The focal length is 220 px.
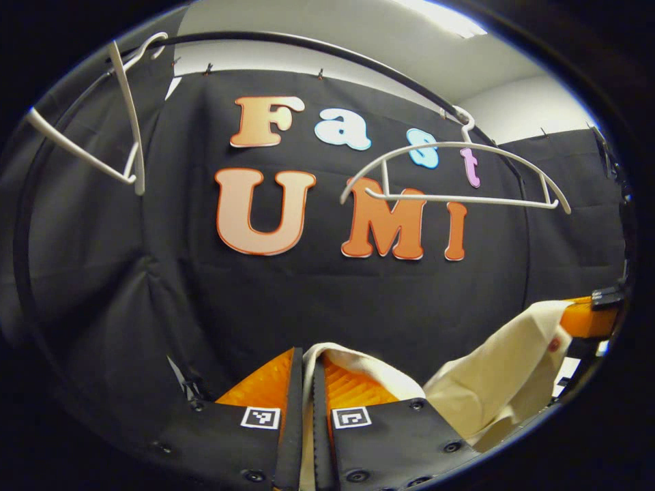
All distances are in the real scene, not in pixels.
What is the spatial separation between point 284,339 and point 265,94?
1111mm

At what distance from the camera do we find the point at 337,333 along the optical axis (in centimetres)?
72.3

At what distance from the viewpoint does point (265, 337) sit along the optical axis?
682mm

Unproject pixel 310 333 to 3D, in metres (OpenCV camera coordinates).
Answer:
(-0.053, 0.351, 0.707)

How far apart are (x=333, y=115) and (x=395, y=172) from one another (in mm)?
369

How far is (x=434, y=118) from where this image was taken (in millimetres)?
905

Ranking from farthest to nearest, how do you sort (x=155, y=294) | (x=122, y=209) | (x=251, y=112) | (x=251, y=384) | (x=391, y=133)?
1. (x=391, y=133)
2. (x=251, y=112)
3. (x=155, y=294)
4. (x=122, y=209)
5. (x=251, y=384)

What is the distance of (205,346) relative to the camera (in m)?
0.644

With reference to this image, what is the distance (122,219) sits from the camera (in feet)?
1.412

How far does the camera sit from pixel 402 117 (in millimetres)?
835

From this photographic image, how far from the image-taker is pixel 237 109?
65.0 centimetres

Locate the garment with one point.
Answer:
(505, 382)

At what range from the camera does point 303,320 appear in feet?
2.305

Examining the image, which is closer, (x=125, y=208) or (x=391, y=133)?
(x=125, y=208)

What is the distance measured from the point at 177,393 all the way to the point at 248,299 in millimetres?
532

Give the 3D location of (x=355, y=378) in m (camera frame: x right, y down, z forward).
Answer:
(0.015, 0.072, 0.085)

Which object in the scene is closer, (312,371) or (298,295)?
(312,371)

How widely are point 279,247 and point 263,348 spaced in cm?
42.3
